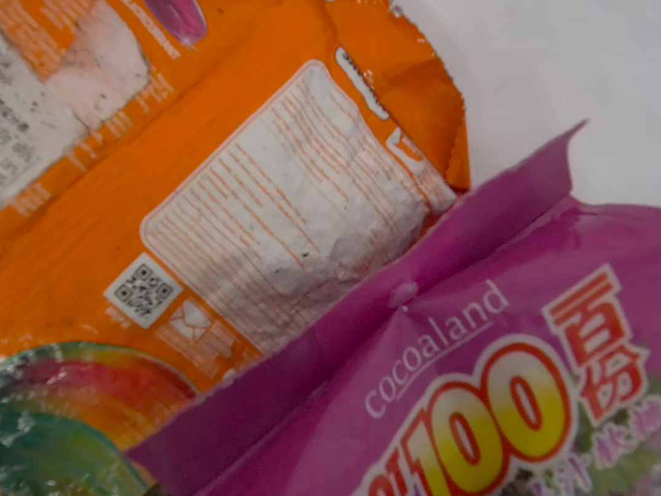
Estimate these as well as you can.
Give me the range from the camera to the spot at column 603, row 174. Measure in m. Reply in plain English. 0.169 meters from the camera.
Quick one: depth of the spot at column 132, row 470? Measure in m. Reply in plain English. Roughly 0.096 meters.
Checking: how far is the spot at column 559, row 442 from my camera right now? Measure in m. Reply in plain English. The camera is 0.091 meters from the spot at column 559, row 442.
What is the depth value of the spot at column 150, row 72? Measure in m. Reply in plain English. About 0.098 meters from the camera.
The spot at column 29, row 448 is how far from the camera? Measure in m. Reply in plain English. I'd estimate 0.088 meters.
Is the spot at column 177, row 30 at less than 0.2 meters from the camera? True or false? True.
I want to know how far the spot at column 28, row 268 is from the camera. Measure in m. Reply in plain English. Looks like 0.088 meters.
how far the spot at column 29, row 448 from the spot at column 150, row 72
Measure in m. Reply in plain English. About 0.082 meters apart.
